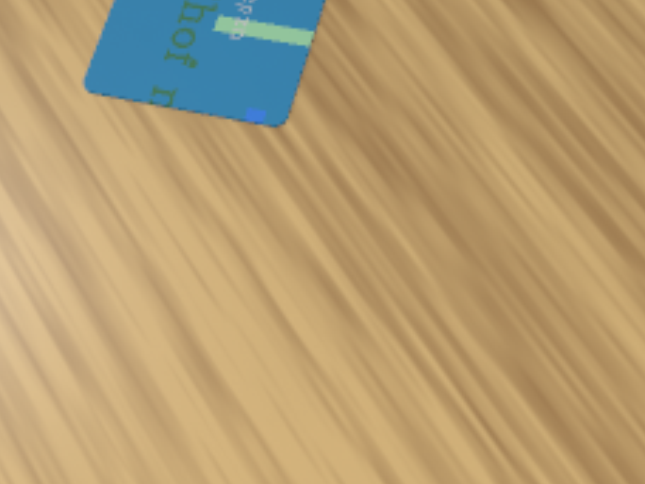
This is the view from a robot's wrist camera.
### What depth would a depth sensor at the camera report for the point at column 439, row 162 in centimetres? Return JSON.
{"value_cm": 33}

### Can you tell how far the point at column 598, row 94 is from the camera in centimetres? Return JSON.
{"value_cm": 33}

### Give me the depth of the point at column 352, row 440. Measure in centimetres. Return JSON.
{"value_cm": 30}

### What distance separates the point at column 564, row 278 from the camera in centimetres? Return JSON.
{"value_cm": 31}

### What is the depth value of the point at column 32, row 140 in centimetres? Return JSON.
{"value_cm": 34}

### Depth estimate for the point at column 21, row 165, please. Measure in centimetres. Return JSON.
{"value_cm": 34}

### what's the real distance the point at column 598, row 94 to the point at column 21, row 165
Measure in centimetres. Return JSON.
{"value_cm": 14}

